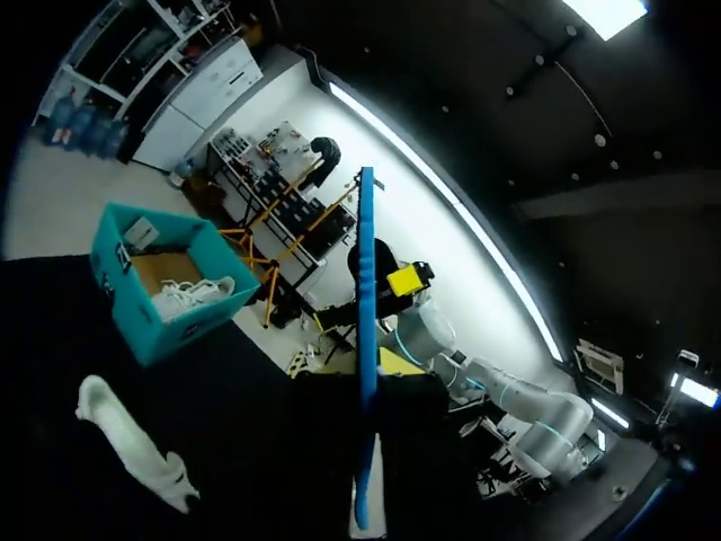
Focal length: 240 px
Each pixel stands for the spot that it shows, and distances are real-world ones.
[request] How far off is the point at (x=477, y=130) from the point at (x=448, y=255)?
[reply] 1.81 m
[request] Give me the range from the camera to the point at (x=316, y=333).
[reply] 2.96 m
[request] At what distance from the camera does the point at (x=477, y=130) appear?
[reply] 2.56 m
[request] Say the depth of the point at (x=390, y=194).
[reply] 3.07 m
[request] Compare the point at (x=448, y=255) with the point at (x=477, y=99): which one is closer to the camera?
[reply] The point at (x=477, y=99)
